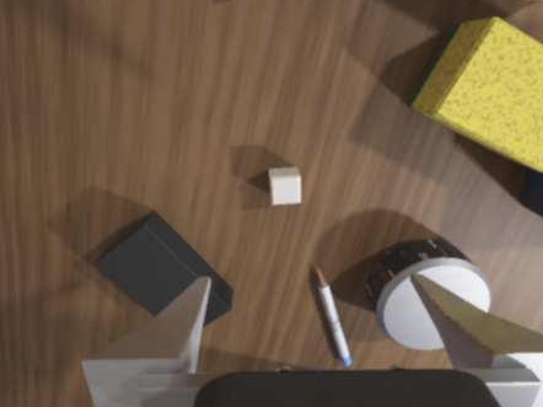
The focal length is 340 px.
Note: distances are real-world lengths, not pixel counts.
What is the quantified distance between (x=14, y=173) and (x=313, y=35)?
0.747 ft

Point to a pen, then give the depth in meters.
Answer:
(333,320), 0.287 meters

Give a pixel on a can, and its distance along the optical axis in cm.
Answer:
[402, 299], 24.7 cm

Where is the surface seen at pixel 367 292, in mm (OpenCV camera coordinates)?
(78, 71, 275)

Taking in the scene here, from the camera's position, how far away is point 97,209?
0.815 ft

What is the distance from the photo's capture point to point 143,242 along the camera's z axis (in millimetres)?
232

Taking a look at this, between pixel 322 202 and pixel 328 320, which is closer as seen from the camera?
pixel 322 202

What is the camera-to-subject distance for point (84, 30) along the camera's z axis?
0.201 metres

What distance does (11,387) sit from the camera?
1.043ft

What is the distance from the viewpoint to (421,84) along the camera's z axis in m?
0.217

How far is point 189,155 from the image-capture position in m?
0.235

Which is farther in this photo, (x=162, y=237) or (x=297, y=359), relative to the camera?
(x=297, y=359)

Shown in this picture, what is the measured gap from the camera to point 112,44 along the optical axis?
0.205 metres

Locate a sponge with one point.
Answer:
[503, 92]

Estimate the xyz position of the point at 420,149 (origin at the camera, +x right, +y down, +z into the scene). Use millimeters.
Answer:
(106, -38, 239)

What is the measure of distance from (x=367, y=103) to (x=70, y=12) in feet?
0.636

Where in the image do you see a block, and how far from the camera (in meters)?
(284, 186), 0.225 meters

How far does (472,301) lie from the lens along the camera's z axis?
0.250 metres

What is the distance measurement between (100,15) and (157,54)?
1.53 inches

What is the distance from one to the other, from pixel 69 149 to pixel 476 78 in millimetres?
258
